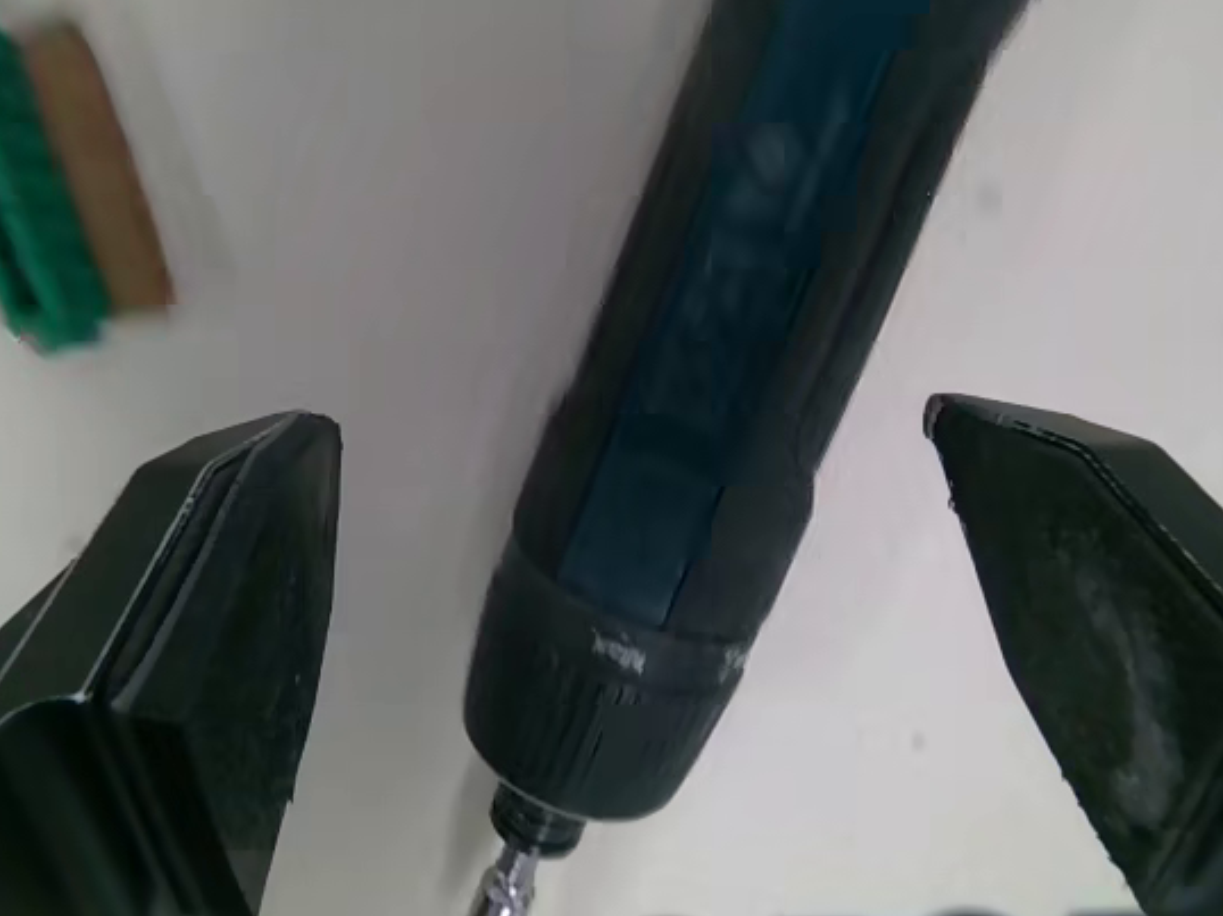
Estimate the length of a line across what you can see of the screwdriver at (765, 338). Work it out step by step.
True size ≈ 3.5 cm
Edges: (610, 281), (861, 374)
Apparent size = √((861 − 610)² + (374 − 281)²) = 268 px
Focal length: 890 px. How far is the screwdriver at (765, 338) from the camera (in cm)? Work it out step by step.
Distance from the camera = focal length × true size / apparent size = 890 × 3.5 / 268 = 11.6 cm
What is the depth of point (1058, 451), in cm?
7.8
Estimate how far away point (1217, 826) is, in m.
0.06
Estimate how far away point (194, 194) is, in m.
0.14
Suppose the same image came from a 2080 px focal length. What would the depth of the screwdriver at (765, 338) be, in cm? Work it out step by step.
Distance from the camera = focal length × true size / apparent size = 2080 × 3.5 / 268 = 27.2 cm
